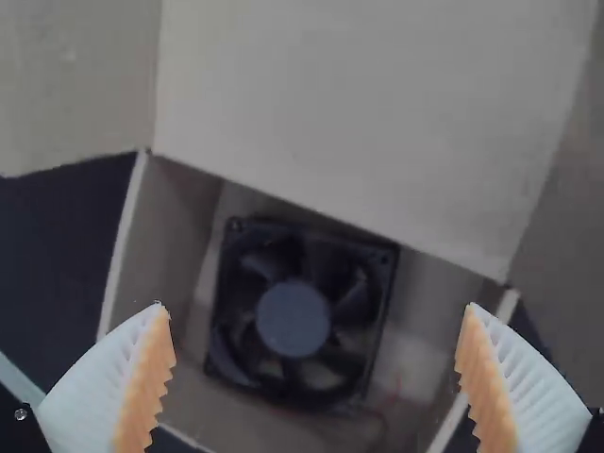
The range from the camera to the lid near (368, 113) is 179mm.
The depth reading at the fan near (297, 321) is 273mm.
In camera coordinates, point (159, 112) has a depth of 210mm.
